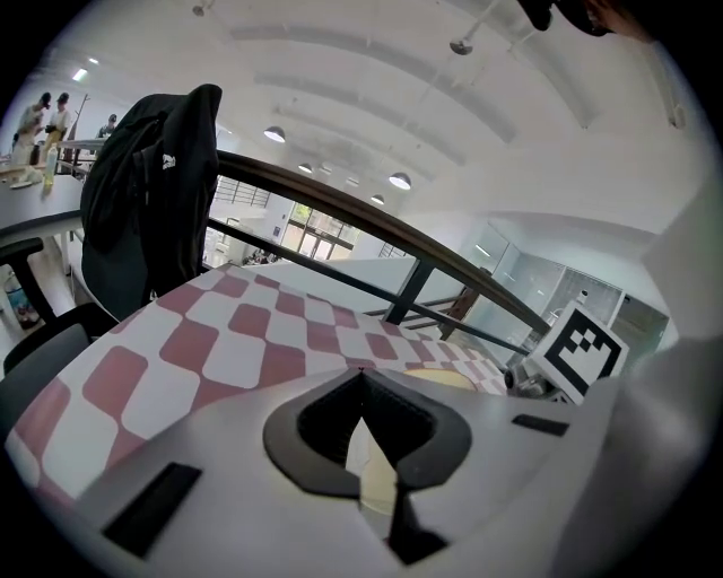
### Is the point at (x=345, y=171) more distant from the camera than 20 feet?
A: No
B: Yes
A

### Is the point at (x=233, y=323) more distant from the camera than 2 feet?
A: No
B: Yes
A

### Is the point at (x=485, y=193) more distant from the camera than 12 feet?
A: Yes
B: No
B

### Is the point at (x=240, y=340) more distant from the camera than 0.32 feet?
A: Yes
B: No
A

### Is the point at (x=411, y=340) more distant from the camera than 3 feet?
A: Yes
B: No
B

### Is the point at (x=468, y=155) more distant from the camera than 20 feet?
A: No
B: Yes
A

